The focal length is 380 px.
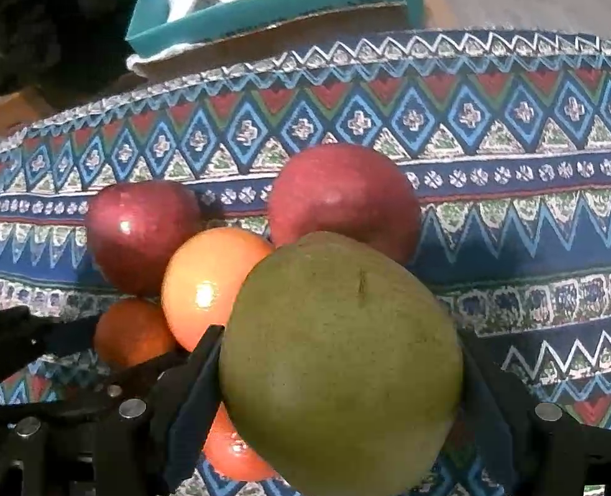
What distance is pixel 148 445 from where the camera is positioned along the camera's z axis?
0.226 ft

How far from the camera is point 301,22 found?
0.37 m

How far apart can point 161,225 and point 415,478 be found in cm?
15.6

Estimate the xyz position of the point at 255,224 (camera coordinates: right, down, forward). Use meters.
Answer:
(-0.031, -0.014, 0.233)

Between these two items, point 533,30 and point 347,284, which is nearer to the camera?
point 347,284

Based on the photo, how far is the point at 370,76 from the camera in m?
0.23

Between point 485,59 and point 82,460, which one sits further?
point 485,59

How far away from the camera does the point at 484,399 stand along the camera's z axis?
0.263 feet

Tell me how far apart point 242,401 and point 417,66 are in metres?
0.22

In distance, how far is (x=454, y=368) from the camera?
0.299 ft

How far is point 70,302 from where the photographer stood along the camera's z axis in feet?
0.80

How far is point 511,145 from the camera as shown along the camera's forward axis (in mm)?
202

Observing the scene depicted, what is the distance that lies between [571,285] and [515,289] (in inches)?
1.31

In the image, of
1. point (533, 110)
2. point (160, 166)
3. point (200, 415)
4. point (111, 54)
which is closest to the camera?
point (200, 415)

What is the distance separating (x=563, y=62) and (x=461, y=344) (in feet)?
0.71

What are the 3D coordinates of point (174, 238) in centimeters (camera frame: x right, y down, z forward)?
(-6.6, -0.5, 18.6)

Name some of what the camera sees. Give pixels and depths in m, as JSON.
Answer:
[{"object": "teal box", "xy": [281, 2], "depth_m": 0.344}, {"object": "green pear", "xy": [344, 368], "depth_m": 0.083}]

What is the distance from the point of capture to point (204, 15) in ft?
1.15
